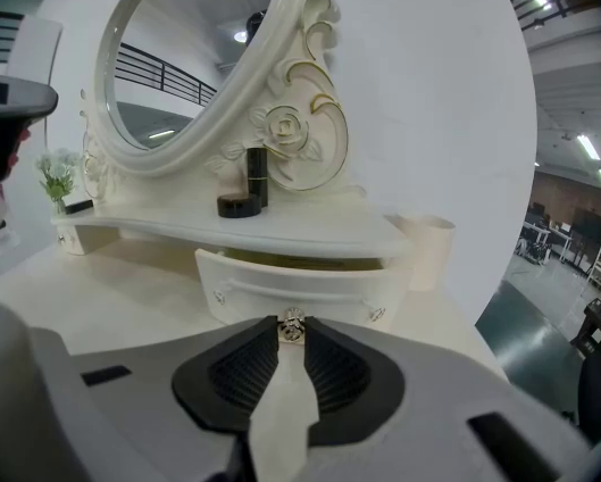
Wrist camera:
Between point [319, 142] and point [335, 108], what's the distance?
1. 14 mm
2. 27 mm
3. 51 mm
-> 3
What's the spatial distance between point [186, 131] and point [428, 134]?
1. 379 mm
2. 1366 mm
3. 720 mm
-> 1
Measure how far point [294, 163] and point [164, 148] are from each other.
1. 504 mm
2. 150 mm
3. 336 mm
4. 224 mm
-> 4
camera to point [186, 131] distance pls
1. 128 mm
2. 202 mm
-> 2
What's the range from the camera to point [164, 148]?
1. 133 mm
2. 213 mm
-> 2
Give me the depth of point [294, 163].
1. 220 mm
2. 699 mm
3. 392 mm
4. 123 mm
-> 1
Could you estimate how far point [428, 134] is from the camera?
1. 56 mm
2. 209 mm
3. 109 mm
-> 2
